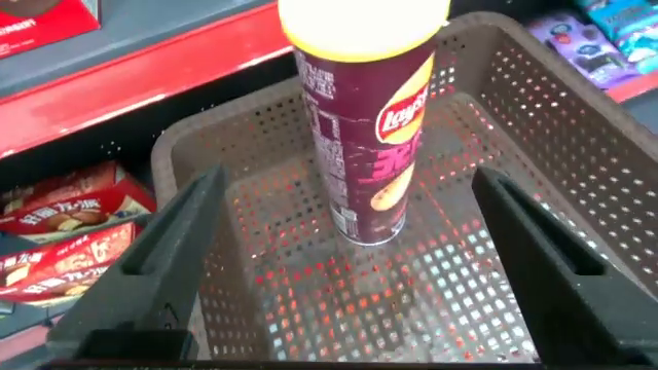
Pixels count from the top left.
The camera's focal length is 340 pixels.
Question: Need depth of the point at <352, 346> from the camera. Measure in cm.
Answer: ~29.3cm

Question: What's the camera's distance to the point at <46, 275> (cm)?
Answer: ~47.5cm

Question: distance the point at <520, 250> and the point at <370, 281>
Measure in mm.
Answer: ~232mm

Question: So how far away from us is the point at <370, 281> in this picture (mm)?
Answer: ~315mm

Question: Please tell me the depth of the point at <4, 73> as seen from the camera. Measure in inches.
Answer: ~10.3in

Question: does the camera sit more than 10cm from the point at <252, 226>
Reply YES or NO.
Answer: YES

